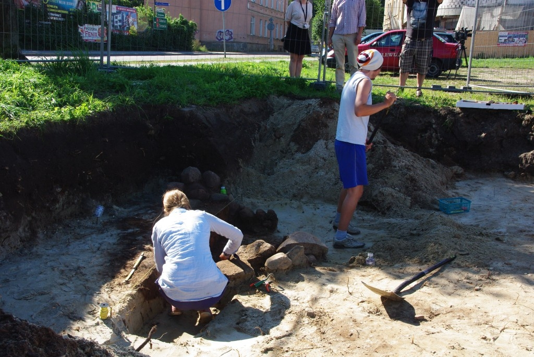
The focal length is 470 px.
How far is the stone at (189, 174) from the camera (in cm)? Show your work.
Edges: (180, 175), (201, 175)
Physical size: about 25.6 cm
Size in pixels = 201 - 180 = 21 px
Distance from the camera = focal length * physical size / size in pixels = 470 * 25.6 / 21 = 573.0 cm
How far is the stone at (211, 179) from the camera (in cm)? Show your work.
Edges: (211, 171), (211, 190)
Physical size: about 25.1 cm
Size in pixels = 190 - 171 = 19 px
Distance from the camera = focal length * physical size / size in pixels = 470 * 25.1 / 19 = 620.9 cm
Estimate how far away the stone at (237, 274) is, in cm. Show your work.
Edges: (221, 260), (236, 287)
Physical size: about 28.5 cm
Size in pixels = sqrt((236 - 221)^2 + (287 - 260)^2) = 31 px
Distance from the camera = focal length * physical size / size in pixels = 470 * 28.5 / 31 = 432.1 cm
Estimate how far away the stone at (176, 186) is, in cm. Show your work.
Edges: (166, 185), (184, 187)
Physical size: about 21.5 cm
Size in pixels = sqrt((184 - 166)^2 + (187 - 185)^2) = 18 px
Distance from the camera = focal length * physical size / size in pixels = 470 * 21.5 / 18 = 561.4 cm
